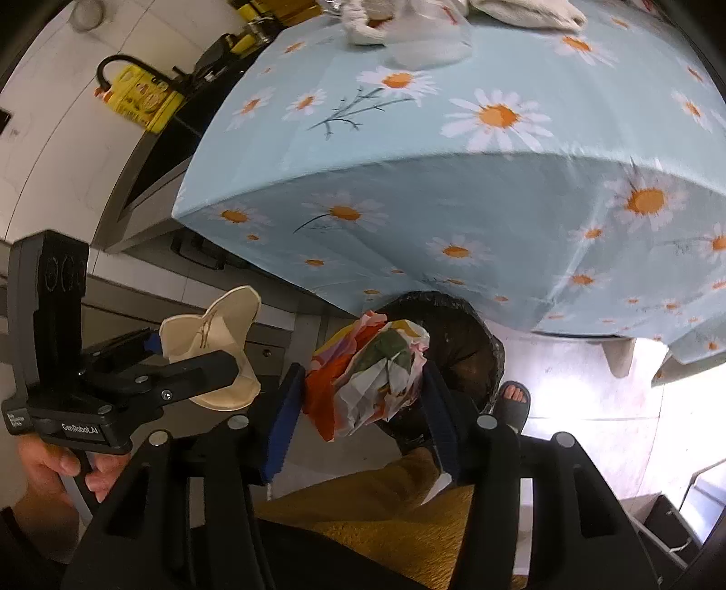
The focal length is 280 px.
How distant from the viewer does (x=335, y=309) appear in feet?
3.657

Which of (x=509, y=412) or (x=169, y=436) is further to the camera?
(x=509, y=412)

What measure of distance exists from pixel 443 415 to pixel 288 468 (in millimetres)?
1246

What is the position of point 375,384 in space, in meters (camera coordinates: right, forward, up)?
(0.006, 0.099, -0.031)

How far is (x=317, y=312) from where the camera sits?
1.150 m

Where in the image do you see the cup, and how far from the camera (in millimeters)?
[218, 335], 146 millimeters

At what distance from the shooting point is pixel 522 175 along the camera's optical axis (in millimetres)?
109

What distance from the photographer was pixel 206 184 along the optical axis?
0.208 metres

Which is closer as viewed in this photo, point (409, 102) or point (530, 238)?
point (409, 102)

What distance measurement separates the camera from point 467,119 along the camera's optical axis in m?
0.108

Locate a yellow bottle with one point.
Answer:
[140, 100]

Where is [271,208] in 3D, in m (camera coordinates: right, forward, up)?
(-0.069, 0.201, 0.072)

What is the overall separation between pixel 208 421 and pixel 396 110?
38.82 inches

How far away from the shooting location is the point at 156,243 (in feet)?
1.487

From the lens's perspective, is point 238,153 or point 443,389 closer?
point 443,389

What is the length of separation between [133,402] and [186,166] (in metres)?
0.292

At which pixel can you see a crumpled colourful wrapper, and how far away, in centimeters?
(372, 372), 9.9 centimeters

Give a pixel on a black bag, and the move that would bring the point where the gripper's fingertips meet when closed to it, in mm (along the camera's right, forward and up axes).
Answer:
(471, 345), offset (191, 317, -39)

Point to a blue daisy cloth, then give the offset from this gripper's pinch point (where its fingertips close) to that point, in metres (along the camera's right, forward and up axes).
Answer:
(453, 181), offset (0.048, 0.002, 0.100)

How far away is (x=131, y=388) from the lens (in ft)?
0.269

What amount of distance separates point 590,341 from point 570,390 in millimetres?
182

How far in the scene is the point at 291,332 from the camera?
1.178 meters
